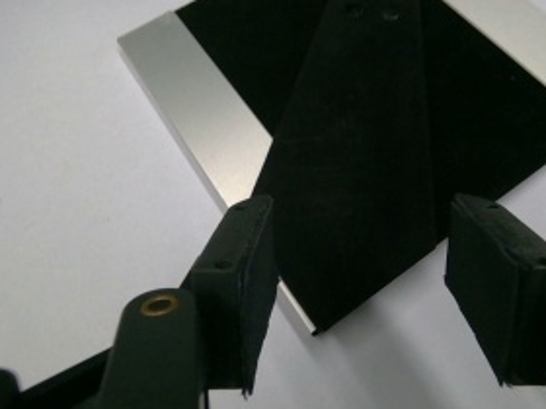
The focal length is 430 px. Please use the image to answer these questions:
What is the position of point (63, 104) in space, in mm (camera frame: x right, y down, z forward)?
(-90, -44, 195)

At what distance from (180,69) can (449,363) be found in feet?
0.517

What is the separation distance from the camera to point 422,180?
148 mm

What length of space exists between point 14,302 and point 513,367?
163 mm

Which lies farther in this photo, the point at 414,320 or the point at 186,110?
the point at 186,110

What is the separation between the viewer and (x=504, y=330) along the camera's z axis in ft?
0.230

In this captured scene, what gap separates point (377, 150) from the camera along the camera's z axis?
6.11 inches

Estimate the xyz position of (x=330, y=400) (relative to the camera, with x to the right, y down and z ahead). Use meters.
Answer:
(0.018, 0.062, 0.133)

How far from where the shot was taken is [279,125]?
0.167m

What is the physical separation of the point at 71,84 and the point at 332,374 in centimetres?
16.5

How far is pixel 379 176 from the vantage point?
15.1 centimetres

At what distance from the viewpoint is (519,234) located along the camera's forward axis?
74mm

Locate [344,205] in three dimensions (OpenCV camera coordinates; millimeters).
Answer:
(26, 0, 149)

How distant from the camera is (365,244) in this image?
0.468 feet

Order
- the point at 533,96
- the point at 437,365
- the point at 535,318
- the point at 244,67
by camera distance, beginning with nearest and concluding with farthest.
the point at 535,318 → the point at 437,365 → the point at 533,96 → the point at 244,67

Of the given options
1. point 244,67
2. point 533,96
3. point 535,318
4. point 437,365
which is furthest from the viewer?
point 244,67

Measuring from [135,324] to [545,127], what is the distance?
0.157 m

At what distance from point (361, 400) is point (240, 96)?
0.406 ft

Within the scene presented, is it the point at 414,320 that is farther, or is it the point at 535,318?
the point at 414,320

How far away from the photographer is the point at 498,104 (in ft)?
0.512

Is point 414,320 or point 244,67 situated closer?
point 414,320

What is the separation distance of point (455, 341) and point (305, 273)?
0.176 ft

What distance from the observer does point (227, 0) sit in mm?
200
